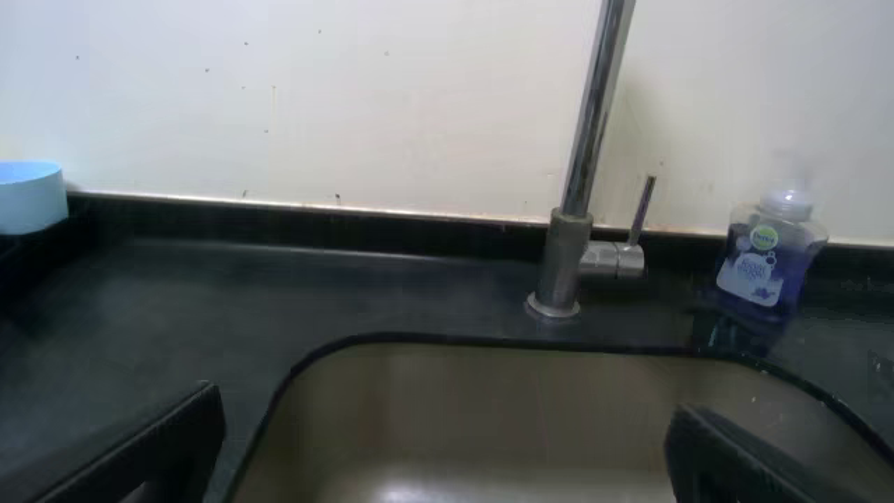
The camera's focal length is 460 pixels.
> If I crop a thin strip at a time from the left side, which of the faucet @ <576, 256> or the soap bottle @ <777, 239> stays in the picture longer?
The soap bottle.
> If a text caption were centered exactly between the soap bottle @ <777, 239> and the faucet @ <576, 256>, on which side of the caption would the faucet @ <576, 256> be: left or right?
Left.
